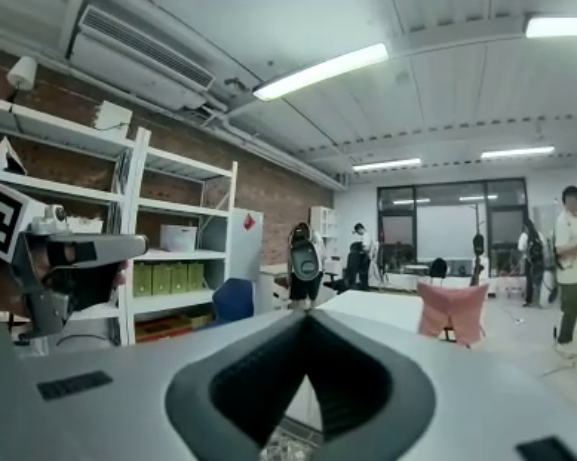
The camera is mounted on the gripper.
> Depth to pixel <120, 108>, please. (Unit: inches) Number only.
54.5
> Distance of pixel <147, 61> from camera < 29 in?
Nope
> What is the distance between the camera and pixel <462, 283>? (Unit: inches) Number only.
153.9
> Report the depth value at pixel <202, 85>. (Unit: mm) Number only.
1792
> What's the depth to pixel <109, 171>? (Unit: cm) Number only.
183.7
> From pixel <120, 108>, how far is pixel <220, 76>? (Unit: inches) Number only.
44.7
